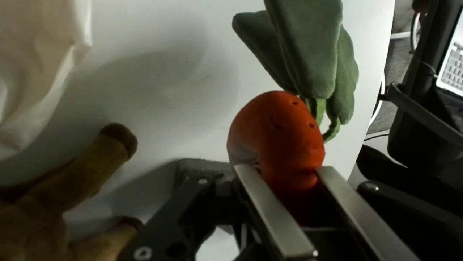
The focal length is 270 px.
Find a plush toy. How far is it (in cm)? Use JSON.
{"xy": [36, 201], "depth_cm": 16.6}
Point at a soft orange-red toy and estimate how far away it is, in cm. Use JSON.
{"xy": [275, 138], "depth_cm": 12.3}
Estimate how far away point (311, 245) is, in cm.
7.4
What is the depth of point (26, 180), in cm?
21.4
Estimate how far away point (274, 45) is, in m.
0.162
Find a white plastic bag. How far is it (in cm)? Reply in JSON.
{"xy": [45, 32], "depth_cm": 19.4}
